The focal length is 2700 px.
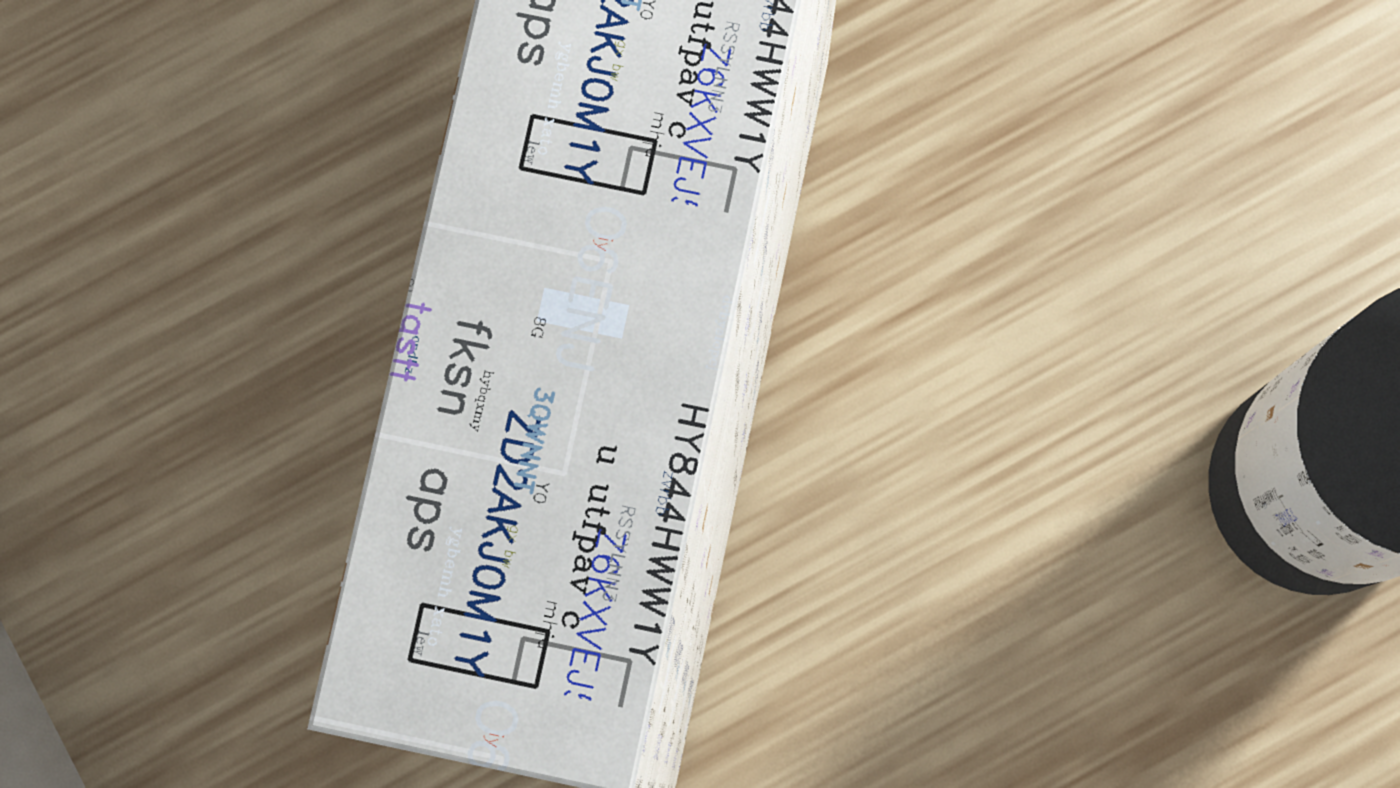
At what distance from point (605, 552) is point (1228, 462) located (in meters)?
0.32

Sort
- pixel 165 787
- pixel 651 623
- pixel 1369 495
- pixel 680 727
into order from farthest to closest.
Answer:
pixel 165 787, pixel 680 727, pixel 1369 495, pixel 651 623

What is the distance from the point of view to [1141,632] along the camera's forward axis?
0.72m

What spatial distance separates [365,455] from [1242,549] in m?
0.24

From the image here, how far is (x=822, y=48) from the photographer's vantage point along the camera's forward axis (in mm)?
646

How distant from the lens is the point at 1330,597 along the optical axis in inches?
28.46

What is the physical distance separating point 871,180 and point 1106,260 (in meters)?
0.07

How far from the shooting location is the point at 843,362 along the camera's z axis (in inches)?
28.88

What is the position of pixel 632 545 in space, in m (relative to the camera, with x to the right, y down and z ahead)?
(-0.010, 0.023, 0.416)

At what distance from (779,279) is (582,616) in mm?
296

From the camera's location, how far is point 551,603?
415mm

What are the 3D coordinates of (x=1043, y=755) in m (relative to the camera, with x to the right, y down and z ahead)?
(0.091, 0.096, 0.717)

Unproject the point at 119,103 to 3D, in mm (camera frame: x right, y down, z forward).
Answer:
(-161, -80, 747)

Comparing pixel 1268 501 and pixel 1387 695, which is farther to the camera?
pixel 1387 695

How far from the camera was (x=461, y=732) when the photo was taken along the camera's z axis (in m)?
0.41

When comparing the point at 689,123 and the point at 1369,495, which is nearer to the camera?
the point at 689,123

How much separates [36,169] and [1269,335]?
1.120 ft

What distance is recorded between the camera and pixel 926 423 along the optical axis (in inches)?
28.78

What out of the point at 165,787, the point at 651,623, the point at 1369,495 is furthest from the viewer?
the point at 165,787

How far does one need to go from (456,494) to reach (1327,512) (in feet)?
0.88

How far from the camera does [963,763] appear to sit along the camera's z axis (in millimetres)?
717

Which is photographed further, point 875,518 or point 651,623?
point 875,518

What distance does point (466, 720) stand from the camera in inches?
16.23
